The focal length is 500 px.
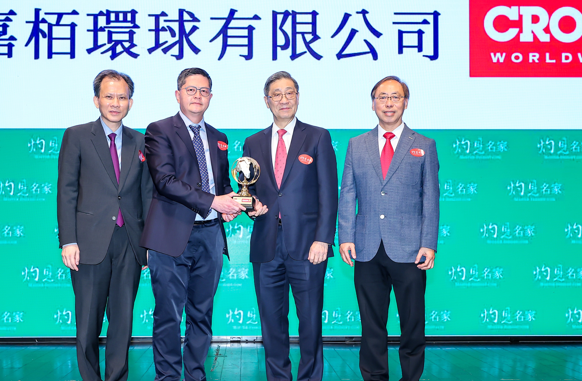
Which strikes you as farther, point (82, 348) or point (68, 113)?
point (68, 113)

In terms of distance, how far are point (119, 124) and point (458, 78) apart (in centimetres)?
290

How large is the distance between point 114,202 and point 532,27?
3757mm

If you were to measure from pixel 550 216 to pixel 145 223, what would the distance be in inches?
135

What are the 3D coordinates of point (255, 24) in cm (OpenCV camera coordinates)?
(-31, -142, 428)

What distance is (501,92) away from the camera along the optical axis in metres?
4.31

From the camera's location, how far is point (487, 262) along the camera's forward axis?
14.0 feet

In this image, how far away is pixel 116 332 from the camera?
2.62 meters

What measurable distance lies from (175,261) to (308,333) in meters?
0.79

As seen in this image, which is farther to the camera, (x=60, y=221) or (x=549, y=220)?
(x=549, y=220)

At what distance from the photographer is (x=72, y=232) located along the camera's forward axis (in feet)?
8.46

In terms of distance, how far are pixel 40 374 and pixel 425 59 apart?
12.4ft

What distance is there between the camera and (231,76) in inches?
168

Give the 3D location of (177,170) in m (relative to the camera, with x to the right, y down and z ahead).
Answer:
(-0.60, -0.11, 2.64)

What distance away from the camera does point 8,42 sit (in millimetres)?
4214

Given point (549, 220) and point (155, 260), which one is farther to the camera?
point (549, 220)

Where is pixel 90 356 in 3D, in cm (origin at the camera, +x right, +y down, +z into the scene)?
(-103, 85, 257)

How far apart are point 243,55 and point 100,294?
2.44 metres

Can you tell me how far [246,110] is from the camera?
167 inches

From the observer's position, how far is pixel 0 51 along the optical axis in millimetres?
4214

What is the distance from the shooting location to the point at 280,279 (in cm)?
267
